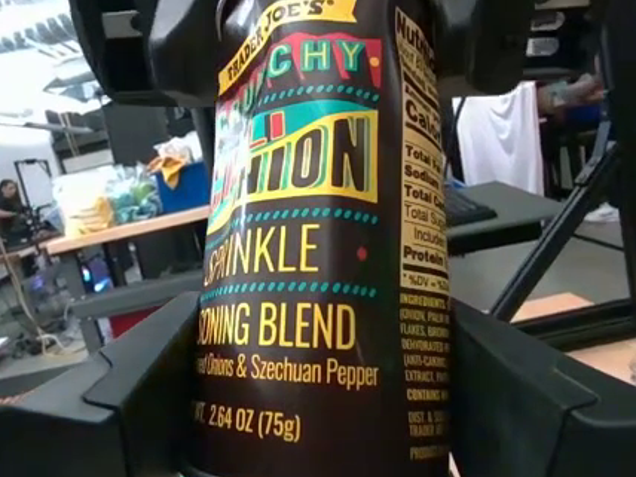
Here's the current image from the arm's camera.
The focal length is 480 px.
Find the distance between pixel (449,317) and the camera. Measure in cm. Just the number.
9.1
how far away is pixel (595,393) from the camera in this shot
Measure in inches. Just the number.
2.6
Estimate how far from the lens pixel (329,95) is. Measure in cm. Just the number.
8.4
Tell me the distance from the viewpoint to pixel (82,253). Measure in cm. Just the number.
222.8
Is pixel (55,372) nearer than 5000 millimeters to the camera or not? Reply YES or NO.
YES
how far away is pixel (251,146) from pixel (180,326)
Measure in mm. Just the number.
35
